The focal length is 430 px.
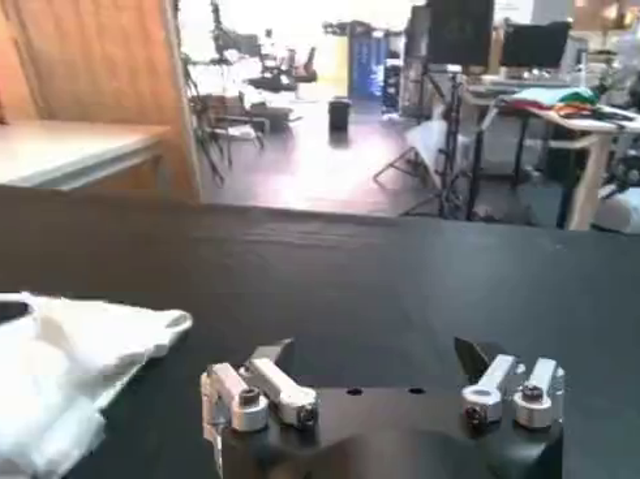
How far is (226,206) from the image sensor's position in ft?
2.271

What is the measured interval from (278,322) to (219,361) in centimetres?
6.8

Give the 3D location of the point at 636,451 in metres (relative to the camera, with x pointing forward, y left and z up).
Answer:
(0.254, -0.205, -0.137)

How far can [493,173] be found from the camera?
356.4 cm

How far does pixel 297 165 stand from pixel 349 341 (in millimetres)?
3733

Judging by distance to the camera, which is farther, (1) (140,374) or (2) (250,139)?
(2) (250,139)

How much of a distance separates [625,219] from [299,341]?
268.5cm

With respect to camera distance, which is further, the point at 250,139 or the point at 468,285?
the point at 250,139

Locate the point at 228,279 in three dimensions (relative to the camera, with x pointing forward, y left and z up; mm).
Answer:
(476, 99, -44)

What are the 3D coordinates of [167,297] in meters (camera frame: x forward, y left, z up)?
(0.446, 0.155, -0.059)

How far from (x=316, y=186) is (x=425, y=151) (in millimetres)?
952

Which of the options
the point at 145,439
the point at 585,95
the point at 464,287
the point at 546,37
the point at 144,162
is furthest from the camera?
the point at 546,37

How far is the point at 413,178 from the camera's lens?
363.1cm

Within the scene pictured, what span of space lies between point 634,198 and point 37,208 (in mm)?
2835

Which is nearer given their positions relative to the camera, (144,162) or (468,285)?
(468,285)

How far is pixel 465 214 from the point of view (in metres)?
2.463

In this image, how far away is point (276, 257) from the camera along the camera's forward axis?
20.56 inches

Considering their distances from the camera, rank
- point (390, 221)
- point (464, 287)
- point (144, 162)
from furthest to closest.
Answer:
point (144, 162), point (390, 221), point (464, 287)

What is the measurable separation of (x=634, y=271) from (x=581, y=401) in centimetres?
25.3

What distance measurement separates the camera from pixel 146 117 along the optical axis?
56.94 inches

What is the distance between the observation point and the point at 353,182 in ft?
11.561

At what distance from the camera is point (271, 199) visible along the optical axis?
318.2 cm

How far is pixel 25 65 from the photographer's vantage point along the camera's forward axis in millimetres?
1503
